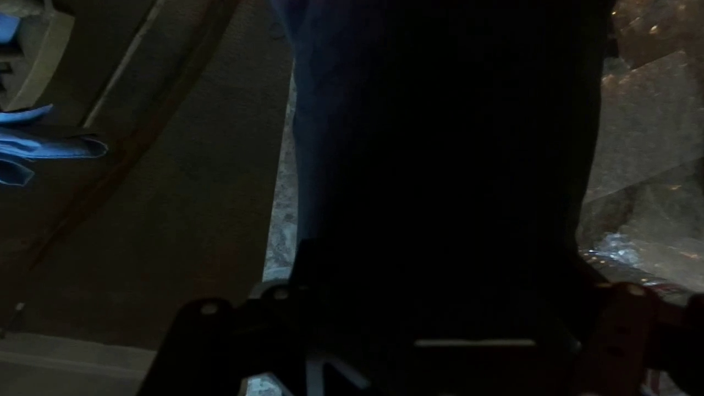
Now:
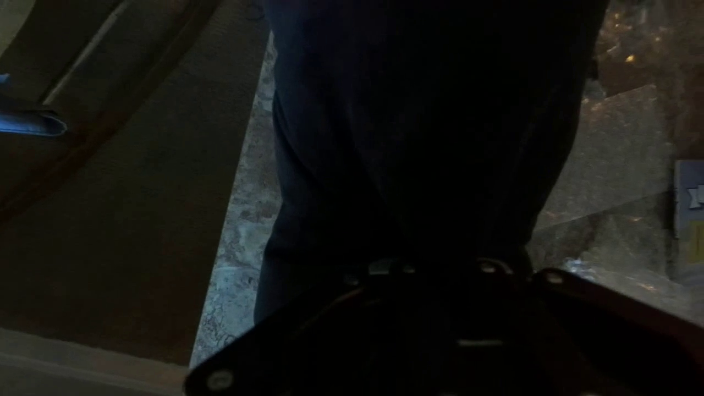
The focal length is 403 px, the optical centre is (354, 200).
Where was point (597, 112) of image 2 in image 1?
[624, 84]
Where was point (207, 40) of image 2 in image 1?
[226, 49]
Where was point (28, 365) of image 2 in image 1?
[95, 371]
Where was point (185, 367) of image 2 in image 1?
hidden
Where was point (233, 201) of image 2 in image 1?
[276, 206]
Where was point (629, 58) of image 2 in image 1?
[654, 28]
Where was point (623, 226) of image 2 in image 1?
[661, 196]
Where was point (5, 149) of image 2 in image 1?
[52, 173]
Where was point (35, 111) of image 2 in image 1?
[78, 136]
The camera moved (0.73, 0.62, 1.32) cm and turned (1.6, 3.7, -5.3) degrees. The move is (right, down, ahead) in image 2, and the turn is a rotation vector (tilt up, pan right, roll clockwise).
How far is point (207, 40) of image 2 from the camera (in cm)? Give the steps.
Match in image 1: (226, 49)
Lens distortion: small
Corrected for the turn = (226, 49) rotated by (-1.6, -3.7, 5.3) degrees = (213, 46)
Disparity in x = 213 - 207 = 6 px, too small to triangulate
Estimated depth: about 80.7 cm
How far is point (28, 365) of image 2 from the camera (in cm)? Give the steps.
Match in image 1: (95, 371)
Lens distortion: small
Corrected for the turn = (95, 371) rotated by (-1.6, -3.7, 5.3) degrees = (37, 365)
Disparity in x = 37 - 28 = 9 px, too small to triangulate
Estimated depth: about 78.2 cm
